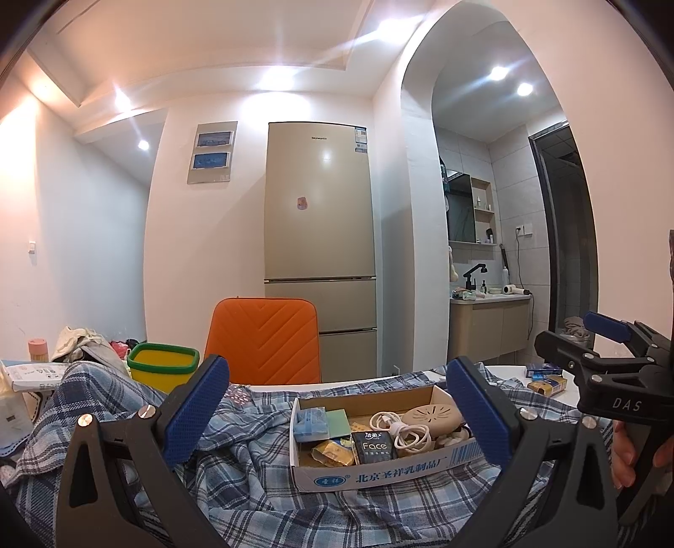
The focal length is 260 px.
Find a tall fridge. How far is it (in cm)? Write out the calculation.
Pixel: (319, 232)
Edges: (265, 253), (373, 250)
Size in the image = sqrt((373 - 265)**2 + (253 - 250)**2) = 108 px
True size ~ 50.4 cm
Depth = focal length * true size / size in the image = 260 * 50.4 / 108 = 121.3 cm
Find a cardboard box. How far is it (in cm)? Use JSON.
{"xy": [312, 478], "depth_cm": 20.0}
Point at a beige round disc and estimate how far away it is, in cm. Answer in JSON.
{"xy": [443, 419], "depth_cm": 27.1}
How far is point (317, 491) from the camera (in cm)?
20.1
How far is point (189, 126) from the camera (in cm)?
147.0
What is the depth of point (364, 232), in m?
1.211
